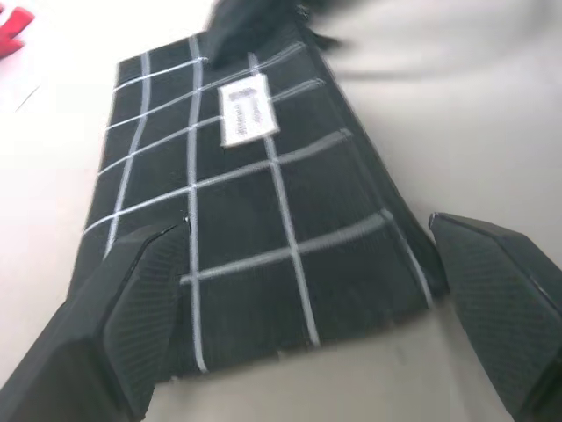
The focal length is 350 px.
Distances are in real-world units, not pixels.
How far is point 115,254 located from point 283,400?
60 mm

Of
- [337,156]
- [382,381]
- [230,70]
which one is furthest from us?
[230,70]

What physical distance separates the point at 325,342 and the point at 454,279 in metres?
0.038

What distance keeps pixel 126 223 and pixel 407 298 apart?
107 mm

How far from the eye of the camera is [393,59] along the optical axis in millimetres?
179

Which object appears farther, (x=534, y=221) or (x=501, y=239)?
(x=534, y=221)

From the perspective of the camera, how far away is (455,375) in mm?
88

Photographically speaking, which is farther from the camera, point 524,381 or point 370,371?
point 370,371

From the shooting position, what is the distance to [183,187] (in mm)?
138

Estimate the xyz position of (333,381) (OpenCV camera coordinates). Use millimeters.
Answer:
(14, 47, 95)

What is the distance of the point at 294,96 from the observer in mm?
149

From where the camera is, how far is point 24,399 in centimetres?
5.1

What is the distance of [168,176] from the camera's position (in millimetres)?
145

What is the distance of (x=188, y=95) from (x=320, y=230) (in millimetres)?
114

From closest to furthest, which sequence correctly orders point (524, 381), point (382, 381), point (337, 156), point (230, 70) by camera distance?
point (524, 381) → point (382, 381) → point (337, 156) → point (230, 70)

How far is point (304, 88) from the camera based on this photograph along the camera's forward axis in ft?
0.491

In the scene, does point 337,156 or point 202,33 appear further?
point 202,33

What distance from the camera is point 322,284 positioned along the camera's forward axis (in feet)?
0.333

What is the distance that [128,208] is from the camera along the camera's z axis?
14.1 cm

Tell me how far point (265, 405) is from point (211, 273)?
4.2cm

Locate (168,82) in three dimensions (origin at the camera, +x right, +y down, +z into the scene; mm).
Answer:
(-64, -74, 196)

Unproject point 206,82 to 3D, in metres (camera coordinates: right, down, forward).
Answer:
(-0.039, -0.068, 0.182)

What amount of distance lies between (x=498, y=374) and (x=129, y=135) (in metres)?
0.177
